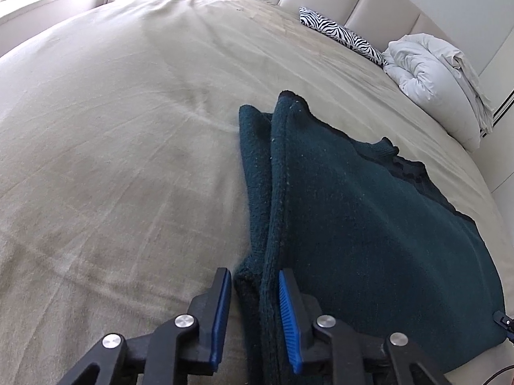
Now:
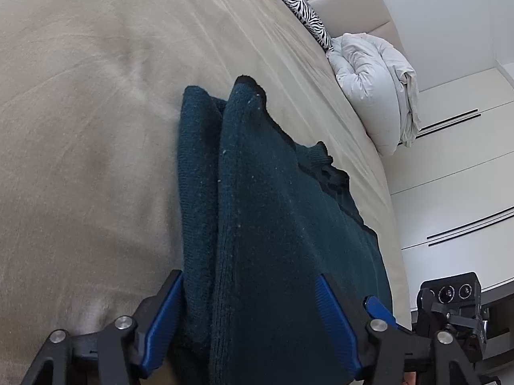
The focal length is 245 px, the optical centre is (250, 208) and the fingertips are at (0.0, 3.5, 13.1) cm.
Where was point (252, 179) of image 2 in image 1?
[301, 157]
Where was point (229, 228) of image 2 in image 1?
[279, 185]
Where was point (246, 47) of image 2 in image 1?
[292, 78]
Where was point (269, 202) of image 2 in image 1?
[321, 173]
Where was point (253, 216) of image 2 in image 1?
[307, 183]
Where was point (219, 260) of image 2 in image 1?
[272, 210]
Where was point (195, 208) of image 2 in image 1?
[253, 175]
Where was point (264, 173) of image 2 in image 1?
[313, 153]
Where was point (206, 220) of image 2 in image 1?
[262, 181]
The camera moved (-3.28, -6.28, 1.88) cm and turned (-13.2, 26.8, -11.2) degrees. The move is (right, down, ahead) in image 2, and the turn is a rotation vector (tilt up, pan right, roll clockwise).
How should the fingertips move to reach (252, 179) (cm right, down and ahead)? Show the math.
Match in image 1: (301, 157)
Lens distortion: small
Without the rotation = (301, 157) rotated by (13.2, -26.8, 11.2) degrees = (200, 93)
Shift in y = 93 − 179 = -86 px
Pixels from centre = 93 − 208 = -115 px
Depth = (focal length × move down − pixels from centre × move ahead) ÷ shift = (245 × (-6.28) − (-115) × 1.88) ÷ (-86) = (-1538.6 − (-216.2)) ÷ (-86) = -1322.4 ÷ (-86) = 15.4 cm
Right of the camera = (x − centre x) × depth ÷ focal length = (252 − 250) × 15.4 ÷ 245 = 0.1 cm
Down from the camera = (y − centre y) × depth ÷ focal length = (179 − 208) × 15.4 ÷ 245 = -1.8 cm
From the fingertips = (right, down, depth) − fingertips = (0.1, -1.8, 15.4) − (0.0, 3.5, 13.1) = (0.1, -5.3, 2.3) cm
If I closed now, would that point be between the fingertips? no
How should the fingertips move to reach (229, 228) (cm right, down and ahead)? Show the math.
Match in image 1: (279, 185)
Lens distortion: small
Without the rotation = (279, 185) rotated by (13.2, -26.8, 11.2) degrees = (170, 117)
Shift in y = 117 − 228 = -111 px
Pixels from centre = 117 − 208 = -91 px
Depth = (focal length × move down − pixels from centre × move ahead) ÷ shift = (245 × (-6.28) − (-91) × 1.88) ÷ (-111) = (-1538.6 − (-171.08)) ÷ (-111) = -1367.52 ÷ (-111) = 12.3 cm
Right of the camera = (x − centre x) × depth ÷ focal length = (229 − 250) × 12.3 ÷ 245 = -1.1 cm
Down from the camera = (y − centre y) × depth ÷ focal length = (228 − 208) × 12.3 ÷ 245 = 1.0 cm
From the fingertips = (right, down, depth) − fingertips = (-1.1, 1.0, 12.3) − (0.0, 3.5, 13.1) = (-1.1, -2.5, -0.8) cm
If I closed now, would that point be between the fingertips? no
